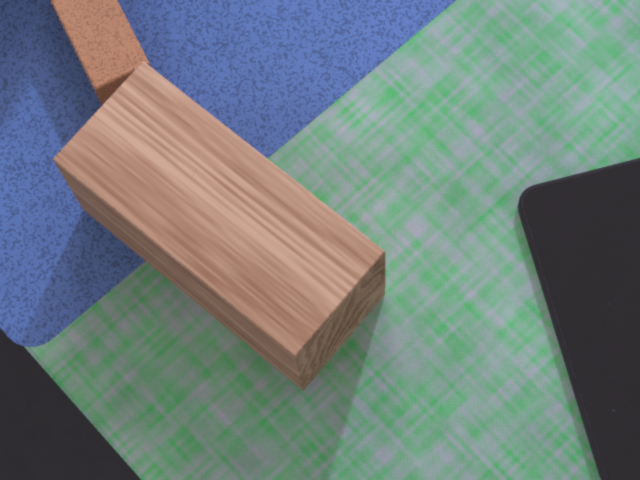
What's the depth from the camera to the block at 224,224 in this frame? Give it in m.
About 0.677 meters from the camera.
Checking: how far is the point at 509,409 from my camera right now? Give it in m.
Approximately 0.724 meters.
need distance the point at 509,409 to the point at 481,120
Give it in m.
Approximately 0.143 meters.
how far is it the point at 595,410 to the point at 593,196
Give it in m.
I'd say 0.103 meters.
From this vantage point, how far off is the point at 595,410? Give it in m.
Estimated at 0.714 meters.
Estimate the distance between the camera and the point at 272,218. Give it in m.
That's 0.677 meters.
